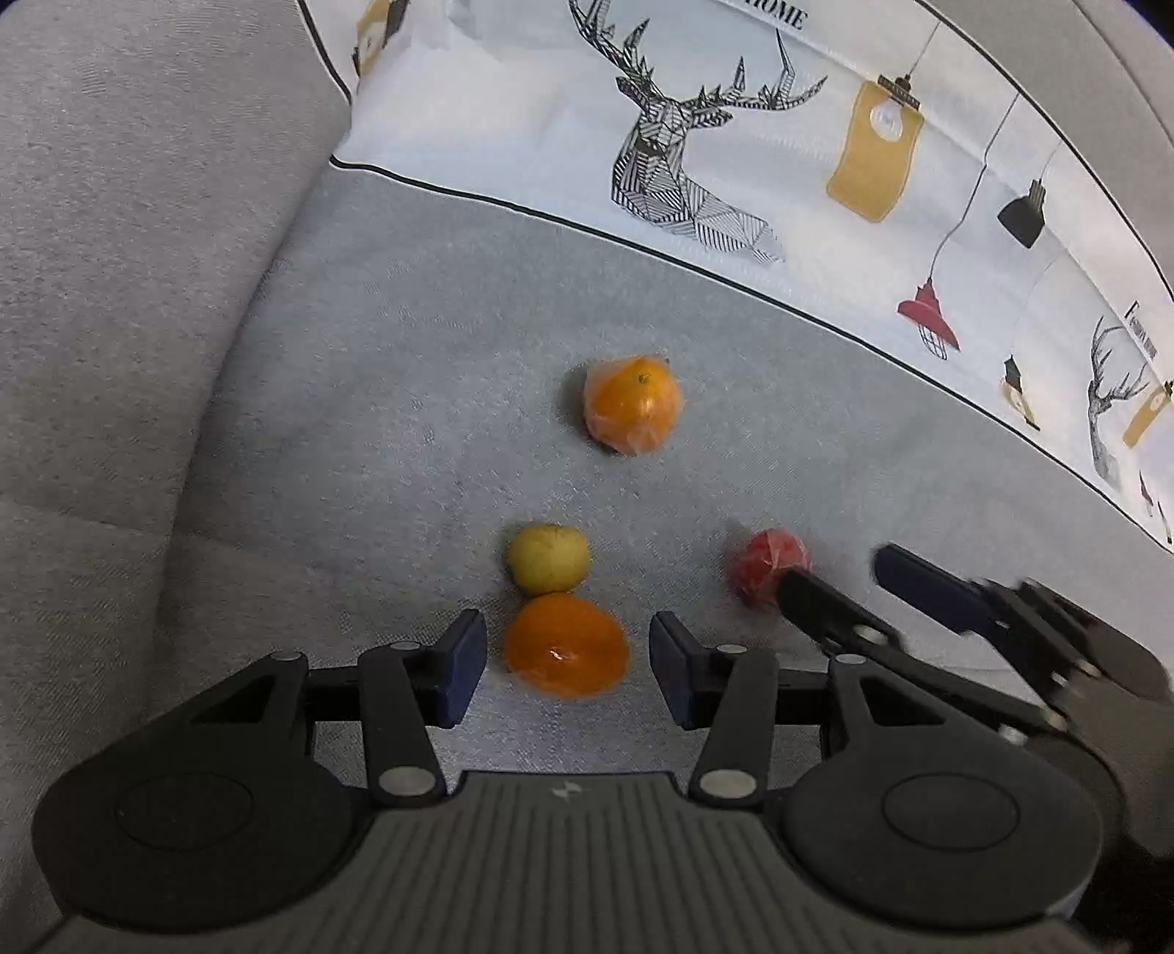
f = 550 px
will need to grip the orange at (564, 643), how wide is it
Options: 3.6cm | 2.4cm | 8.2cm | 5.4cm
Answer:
3.6cm
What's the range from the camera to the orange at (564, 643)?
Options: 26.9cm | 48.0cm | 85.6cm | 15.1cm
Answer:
15.1cm
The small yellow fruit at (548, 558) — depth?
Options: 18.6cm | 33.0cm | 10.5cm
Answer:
18.6cm
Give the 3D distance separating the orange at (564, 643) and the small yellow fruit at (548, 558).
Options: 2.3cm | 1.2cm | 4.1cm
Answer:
4.1cm
